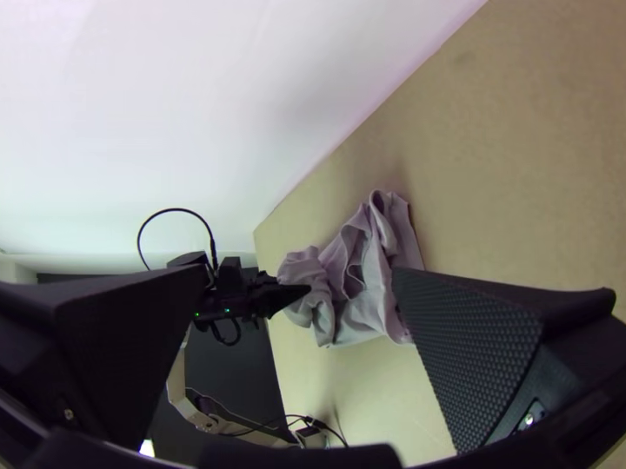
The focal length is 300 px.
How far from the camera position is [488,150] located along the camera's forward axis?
0.284 m

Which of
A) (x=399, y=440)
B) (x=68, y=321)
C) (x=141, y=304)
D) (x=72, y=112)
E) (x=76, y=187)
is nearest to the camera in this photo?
(x=68, y=321)

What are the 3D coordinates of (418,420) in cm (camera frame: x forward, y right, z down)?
(39.2, 17.0, 30.6)

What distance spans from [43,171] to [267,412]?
5.874 feet

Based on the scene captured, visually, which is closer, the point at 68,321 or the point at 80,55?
the point at 68,321

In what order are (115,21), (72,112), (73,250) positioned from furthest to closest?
(73,250), (72,112), (115,21)

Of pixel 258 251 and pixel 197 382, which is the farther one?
pixel 197 382

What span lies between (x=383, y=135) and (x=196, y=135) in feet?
1.028

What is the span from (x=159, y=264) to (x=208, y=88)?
3.811 ft

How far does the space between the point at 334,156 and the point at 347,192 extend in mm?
81

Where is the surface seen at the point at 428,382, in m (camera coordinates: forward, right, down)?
(0.381, 0.170, 0.224)

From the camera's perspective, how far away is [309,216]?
673 millimetres

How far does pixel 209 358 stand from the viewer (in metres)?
1.690

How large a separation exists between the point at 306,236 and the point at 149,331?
24.51 inches

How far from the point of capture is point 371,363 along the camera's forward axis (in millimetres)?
500

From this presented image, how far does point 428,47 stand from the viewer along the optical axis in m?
0.331

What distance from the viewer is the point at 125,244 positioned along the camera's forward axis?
975mm

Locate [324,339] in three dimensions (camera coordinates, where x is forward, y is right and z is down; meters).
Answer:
(0.565, 0.024, 0.208)

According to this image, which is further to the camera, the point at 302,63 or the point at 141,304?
the point at 302,63

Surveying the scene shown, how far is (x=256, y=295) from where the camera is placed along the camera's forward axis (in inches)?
18.63

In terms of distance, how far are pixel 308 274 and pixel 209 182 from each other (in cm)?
31.6

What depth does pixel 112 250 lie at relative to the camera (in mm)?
1026

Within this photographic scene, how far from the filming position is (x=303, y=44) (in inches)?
12.62
